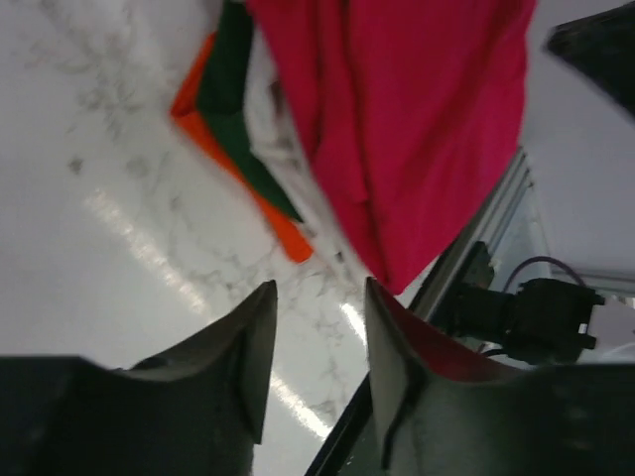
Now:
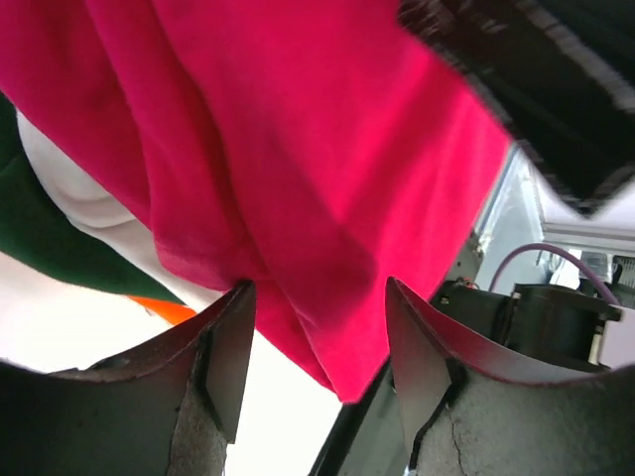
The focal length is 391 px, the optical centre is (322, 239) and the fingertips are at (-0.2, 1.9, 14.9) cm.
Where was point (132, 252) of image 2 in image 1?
[283, 174]
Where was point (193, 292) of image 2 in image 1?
[314, 210]
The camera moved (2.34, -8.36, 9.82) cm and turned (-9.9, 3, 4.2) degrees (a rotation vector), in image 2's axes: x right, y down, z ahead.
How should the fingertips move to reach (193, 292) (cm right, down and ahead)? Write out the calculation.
Match in image 1: (314, 210)
Lens distortion: small
With the camera's turn undone = (314, 210) rotated by (9.9, -3, -4.2) degrees = (288, 142)
Disparity in y = 142 - 292 = -150 px
Pixels from centre = 142 - 239 = -97 px
Depth = (focal length × move down - pixels from centre × move ahead) / disparity = (391 × (-8.36) - (-97) × 9.82) / (-150) = (-3268.76 - (-952.54)) / (-150) = -2316.22 / (-150) = 15.4 cm
Right of the camera = (x - centre x) × depth / focal length = (193 - 322) × 15.4 / 391 = -5.1 cm
Down from the camera = (y - centre y) × depth / focal length = (292 - 239) × 15.4 / 391 = 2.1 cm
Offset = (right, down, depth) - fingertips = (-5.1, 2.1, 15.4) - (-0.2, 1.9, 14.9) = (-4.9, 0.2, 0.5) cm
Between the fingers? maybe
